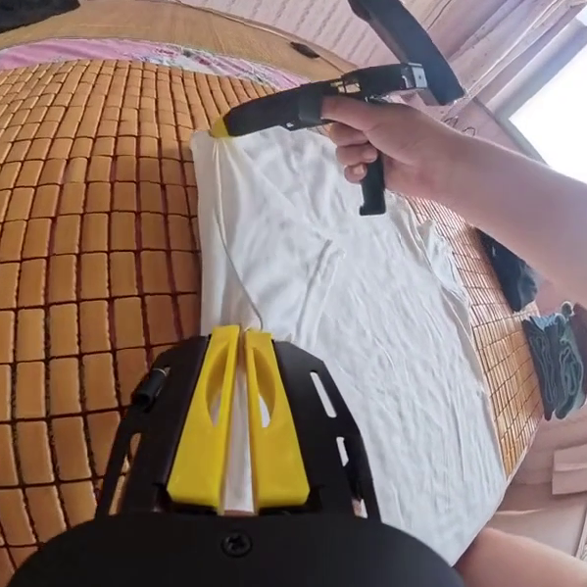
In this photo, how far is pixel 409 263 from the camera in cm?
39.9

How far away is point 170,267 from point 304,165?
0.836ft

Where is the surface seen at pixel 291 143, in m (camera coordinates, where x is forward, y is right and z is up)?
(0.371, 0.003, 0.216)

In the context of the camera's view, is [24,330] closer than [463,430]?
Yes

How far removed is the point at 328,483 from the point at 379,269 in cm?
31.6

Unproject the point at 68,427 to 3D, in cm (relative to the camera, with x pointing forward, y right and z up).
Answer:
(11.4, -13.2, -7.7)

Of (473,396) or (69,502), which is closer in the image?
(69,502)

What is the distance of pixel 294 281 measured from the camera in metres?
0.259

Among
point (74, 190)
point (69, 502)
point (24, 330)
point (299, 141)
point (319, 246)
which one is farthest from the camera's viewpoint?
point (299, 141)

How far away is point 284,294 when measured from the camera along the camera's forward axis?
0.244 metres

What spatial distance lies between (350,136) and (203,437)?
0.234 meters

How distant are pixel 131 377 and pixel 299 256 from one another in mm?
190

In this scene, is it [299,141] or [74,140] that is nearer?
[74,140]

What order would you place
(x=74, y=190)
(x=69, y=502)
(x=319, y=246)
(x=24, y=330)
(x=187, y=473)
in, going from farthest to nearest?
(x=319, y=246), (x=74, y=190), (x=24, y=330), (x=69, y=502), (x=187, y=473)

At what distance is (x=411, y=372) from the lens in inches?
11.45

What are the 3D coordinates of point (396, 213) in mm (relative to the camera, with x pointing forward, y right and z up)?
(447, 175, 136)

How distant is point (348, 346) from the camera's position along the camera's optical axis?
257 millimetres

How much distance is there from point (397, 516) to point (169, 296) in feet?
0.934

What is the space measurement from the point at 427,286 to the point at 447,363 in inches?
4.61

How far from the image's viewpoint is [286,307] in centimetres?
24.0

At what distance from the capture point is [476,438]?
1.038 ft

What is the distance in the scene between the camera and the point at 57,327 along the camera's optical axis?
13.8cm

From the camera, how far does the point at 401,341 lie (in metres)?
0.306
